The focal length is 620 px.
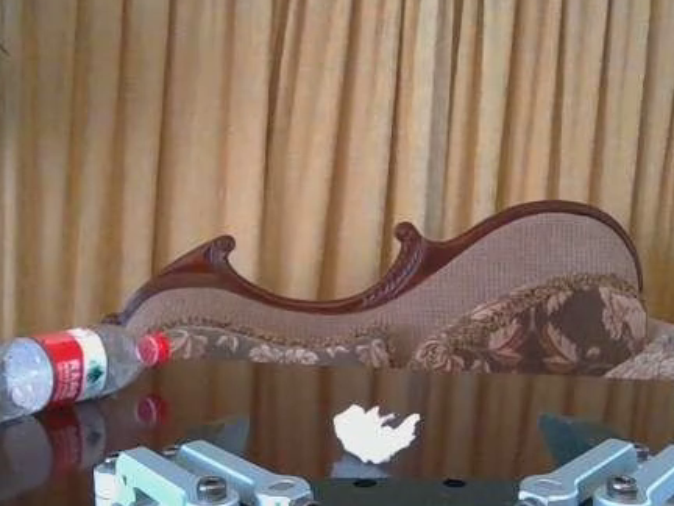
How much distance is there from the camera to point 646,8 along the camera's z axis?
249.0 centimetres

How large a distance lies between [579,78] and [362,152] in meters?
0.947

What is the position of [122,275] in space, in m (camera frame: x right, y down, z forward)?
(-0.821, 0.089, 2.400)

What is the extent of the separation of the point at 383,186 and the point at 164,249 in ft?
2.870

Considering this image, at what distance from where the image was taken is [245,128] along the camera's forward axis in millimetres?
2364

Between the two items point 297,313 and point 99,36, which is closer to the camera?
point 297,313

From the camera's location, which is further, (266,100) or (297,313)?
(266,100)

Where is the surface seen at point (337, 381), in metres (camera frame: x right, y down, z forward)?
(0.002, 0.137, 0.648)

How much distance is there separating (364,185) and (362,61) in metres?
0.474

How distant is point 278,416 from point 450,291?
4.633 feet

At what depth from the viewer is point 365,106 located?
2.415 metres

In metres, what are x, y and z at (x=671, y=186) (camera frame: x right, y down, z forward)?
(1.442, -0.286, 2.590)

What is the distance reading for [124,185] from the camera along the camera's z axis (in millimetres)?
2370

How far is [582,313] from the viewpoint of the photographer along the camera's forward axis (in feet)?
5.509

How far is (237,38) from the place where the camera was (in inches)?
92.96

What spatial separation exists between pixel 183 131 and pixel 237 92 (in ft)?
0.834

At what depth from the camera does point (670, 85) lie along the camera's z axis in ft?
8.279

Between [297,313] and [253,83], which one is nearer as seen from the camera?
[297,313]

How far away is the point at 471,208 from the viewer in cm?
248.8

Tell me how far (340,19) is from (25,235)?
142.6 centimetres

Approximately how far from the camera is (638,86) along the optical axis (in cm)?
249.8
